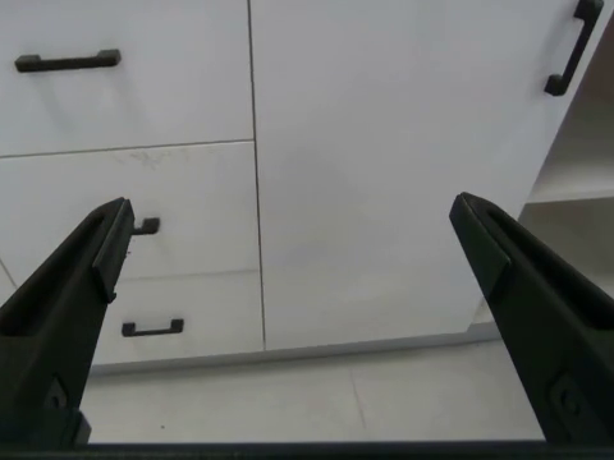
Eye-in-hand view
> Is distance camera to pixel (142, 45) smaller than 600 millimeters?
yes
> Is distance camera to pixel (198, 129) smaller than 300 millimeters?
no
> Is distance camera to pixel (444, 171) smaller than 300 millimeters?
no
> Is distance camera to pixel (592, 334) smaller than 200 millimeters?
yes
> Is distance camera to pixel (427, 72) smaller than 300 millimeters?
no
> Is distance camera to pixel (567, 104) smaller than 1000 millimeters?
yes
